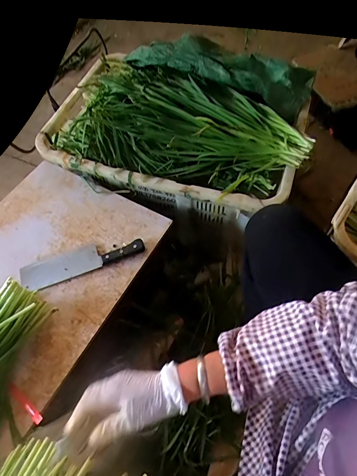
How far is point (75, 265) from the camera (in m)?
0.67
